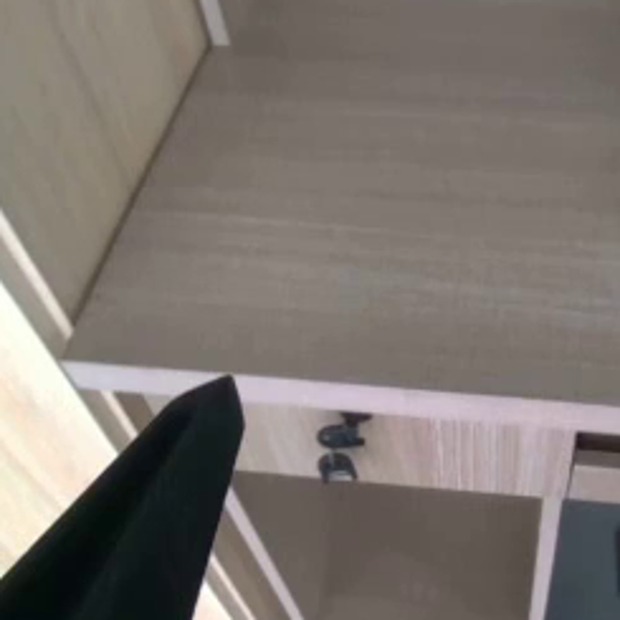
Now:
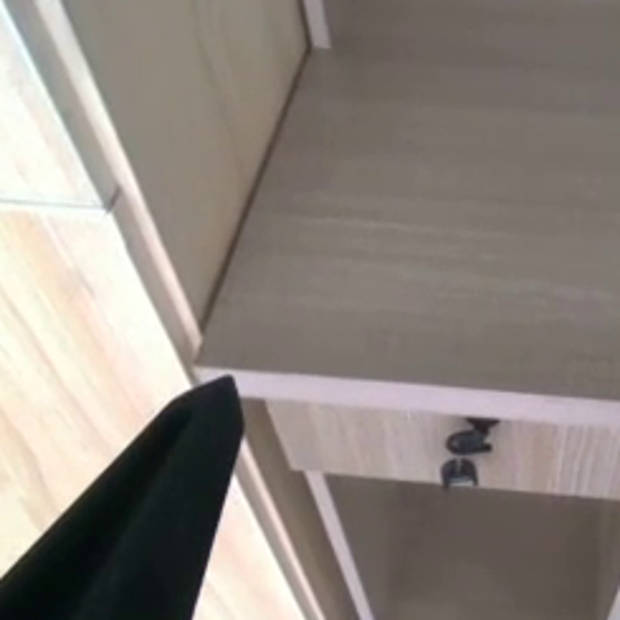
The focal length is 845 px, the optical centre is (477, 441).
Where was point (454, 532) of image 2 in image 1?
[391, 530]
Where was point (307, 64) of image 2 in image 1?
[206, 61]
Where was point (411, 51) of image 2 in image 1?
[310, 49]
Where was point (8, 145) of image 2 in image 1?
out of view
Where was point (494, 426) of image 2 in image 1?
[366, 420]
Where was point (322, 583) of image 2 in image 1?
[246, 580]
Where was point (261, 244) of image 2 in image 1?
[140, 239]
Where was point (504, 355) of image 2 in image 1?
[370, 349]
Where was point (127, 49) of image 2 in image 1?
out of view
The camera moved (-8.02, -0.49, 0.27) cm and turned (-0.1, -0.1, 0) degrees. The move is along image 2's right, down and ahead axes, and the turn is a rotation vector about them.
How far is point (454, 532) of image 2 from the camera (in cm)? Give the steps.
Match in image 1: (391, 530)
Lens distortion: small
With the camera's turn undone = (391, 530) rotated by (0.1, 0.1, 0) degrees = (393, 528)
Disparity in x = 393 - 454 = -61 px
Pixels from centre = 393 - 477 = -84 px
Depth = (focal length * move right - pixels from centre * move ahead) / disparity = (845 * (-8.02) - (-84) * 0.27) / (-61) = (-6776.9 - (-22.68)) / (-61) = -6754.22 / (-61) = 110.7 cm
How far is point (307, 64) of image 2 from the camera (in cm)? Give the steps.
Match in image 1: (206, 61)
Lens distortion: small
With the camera's turn undone = (206, 61) rotated by (0.1, 0.1, 0) degrees = (207, 59)
Disparity in x = 207 - 307 = -100 px
Pixels from centre = 207 - 477 = -270 px
Depth = (focal length * move right - pixels from centre * move ahead) / disparity = (845 * (-8.02) - (-270) * 0.27) / (-100) = (-6776.9 - (-72.9)) / (-100) = -6704 / (-100) = 67.0 cm
